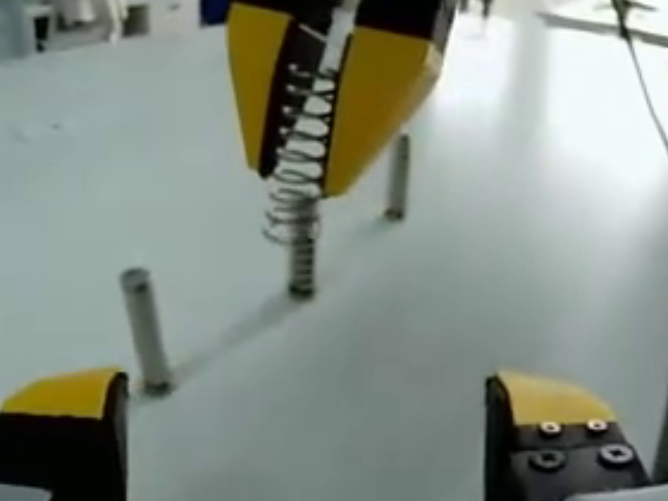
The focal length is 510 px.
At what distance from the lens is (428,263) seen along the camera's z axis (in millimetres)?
303

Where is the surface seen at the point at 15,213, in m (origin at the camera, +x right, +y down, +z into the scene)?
(-0.236, -0.017, 0.323)

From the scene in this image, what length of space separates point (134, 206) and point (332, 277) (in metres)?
0.163

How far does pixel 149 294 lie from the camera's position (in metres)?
0.174

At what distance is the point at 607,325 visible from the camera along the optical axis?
0.814 ft

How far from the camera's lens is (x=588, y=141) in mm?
511

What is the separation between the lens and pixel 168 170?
410 mm

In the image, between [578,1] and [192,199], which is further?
[578,1]

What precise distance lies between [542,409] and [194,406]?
0.149m

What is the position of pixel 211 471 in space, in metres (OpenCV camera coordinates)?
(-0.044, 0.084, 0.173)

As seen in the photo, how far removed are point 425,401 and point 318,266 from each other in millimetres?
116

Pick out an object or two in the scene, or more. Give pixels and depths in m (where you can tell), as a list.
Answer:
- bare pin (146,325): 0.180 m
- spring (304,182)

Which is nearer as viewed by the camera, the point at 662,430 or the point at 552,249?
the point at 662,430

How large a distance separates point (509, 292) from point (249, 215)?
180mm

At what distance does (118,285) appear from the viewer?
266 mm

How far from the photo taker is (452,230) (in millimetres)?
339

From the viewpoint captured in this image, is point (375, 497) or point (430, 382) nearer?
point (375, 497)

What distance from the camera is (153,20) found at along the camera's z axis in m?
2.729
